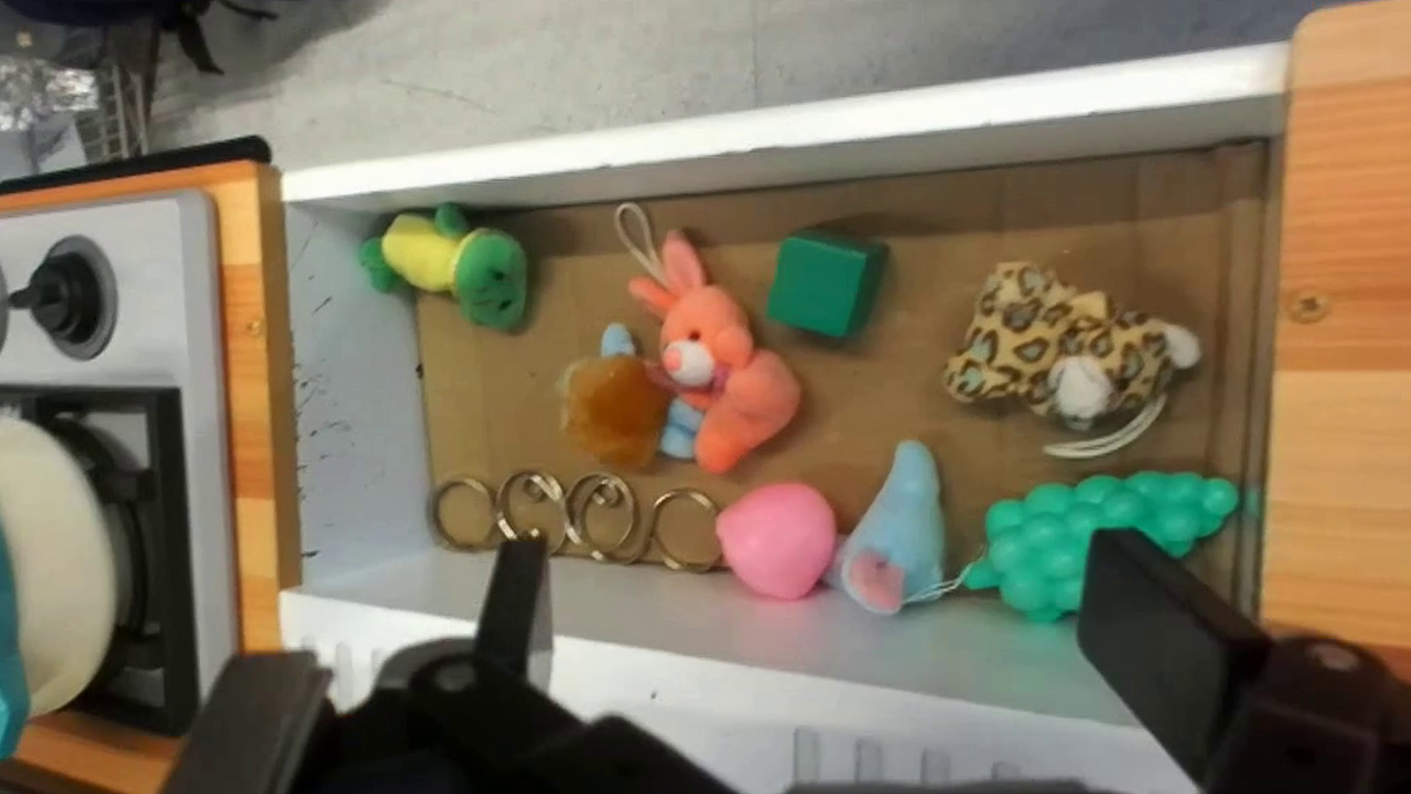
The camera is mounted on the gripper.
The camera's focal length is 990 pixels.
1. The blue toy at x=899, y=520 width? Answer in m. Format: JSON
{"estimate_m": 0.031}
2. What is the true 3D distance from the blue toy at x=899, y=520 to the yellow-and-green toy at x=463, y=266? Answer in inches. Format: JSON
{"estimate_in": 7.9}
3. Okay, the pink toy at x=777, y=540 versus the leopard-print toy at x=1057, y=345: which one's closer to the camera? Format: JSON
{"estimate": "leopard-print toy"}
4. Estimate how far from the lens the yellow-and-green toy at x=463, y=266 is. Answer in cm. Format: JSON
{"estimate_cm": 40.2}
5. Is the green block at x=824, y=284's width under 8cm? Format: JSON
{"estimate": true}
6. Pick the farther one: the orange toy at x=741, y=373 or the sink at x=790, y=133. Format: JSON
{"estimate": "orange toy"}
